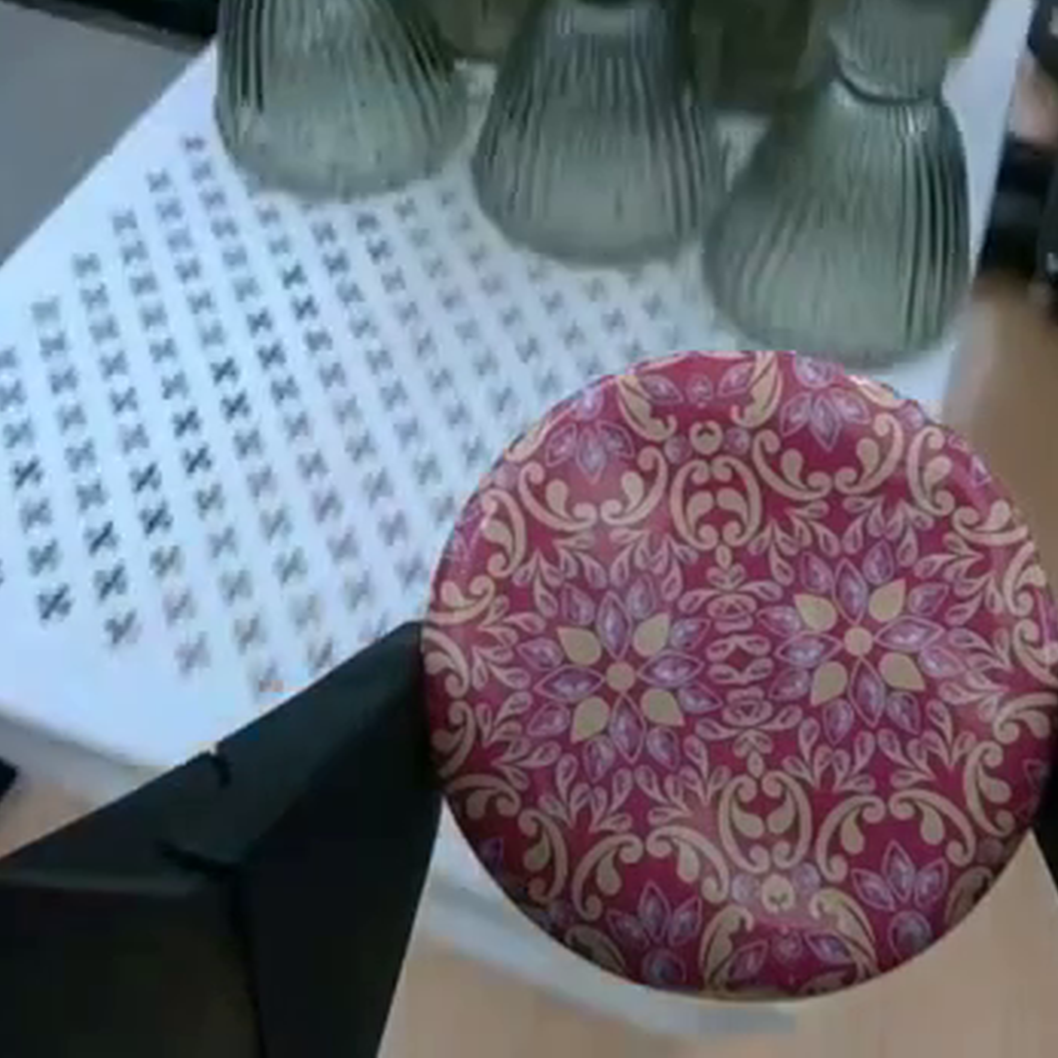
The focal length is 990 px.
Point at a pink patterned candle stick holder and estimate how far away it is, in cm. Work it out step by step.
Position in the image: (742, 678)
Edge pixels: (743, 355), (743, 998)
Apparent size = 998 - 355 = 643 px
Physical size ≈ 6.0 cm
Distance from the camera = focal length × physical size / apparent size = 990 × 6.0 / 643 = 9.2 cm
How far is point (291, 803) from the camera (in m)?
0.067
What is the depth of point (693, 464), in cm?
9.7
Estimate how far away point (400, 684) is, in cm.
8.8
